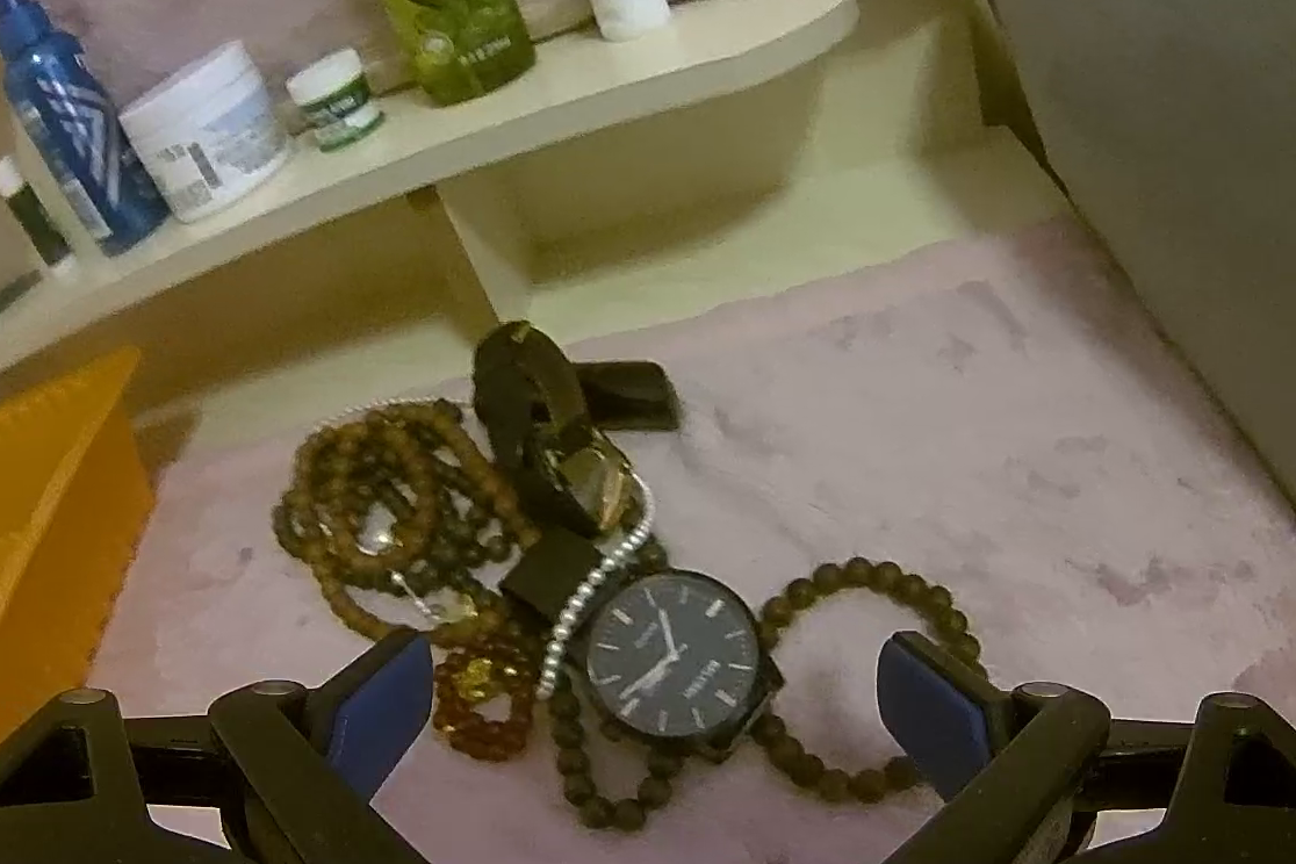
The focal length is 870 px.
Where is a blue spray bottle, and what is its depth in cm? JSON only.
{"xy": [58, 120], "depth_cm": 29.9}
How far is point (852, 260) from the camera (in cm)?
33.7
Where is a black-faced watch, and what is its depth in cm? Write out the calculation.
Position in the image: (669, 648)
Edge pixels: (605, 606), (754, 717)
Apparent size = √((754 - 605)² + (717 - 606)²) = 186 px
Physical size ≈ 4.5 cm
Distance = focal length · physical size / apparent size = 870 · 4.5 / 186 = 21.0 cm
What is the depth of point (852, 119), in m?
0.376
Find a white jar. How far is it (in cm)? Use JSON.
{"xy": [210, 134], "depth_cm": 30.5}
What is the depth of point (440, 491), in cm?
29.5
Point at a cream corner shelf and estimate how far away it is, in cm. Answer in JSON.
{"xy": [540, 98], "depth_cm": 28.9}
